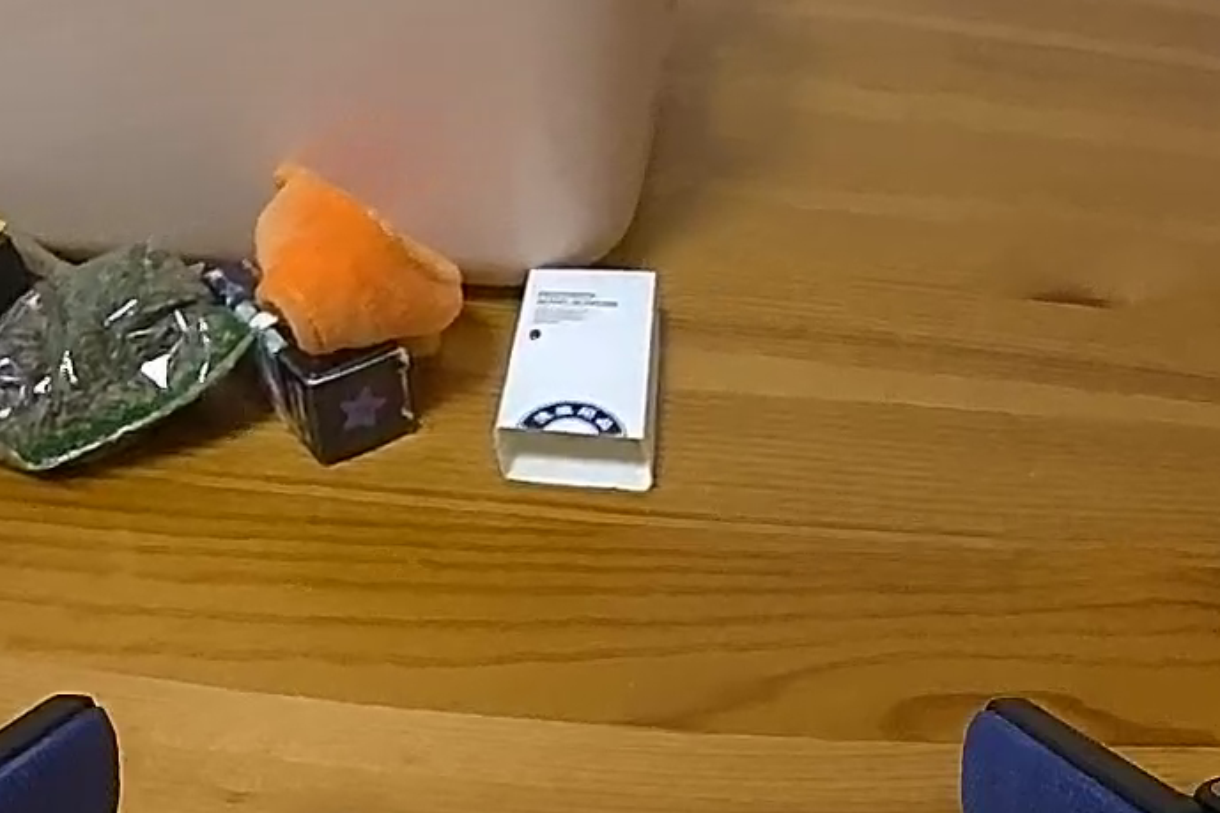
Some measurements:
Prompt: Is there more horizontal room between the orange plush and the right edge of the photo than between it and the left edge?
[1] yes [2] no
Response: 1

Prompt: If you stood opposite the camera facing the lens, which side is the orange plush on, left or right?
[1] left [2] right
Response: 2

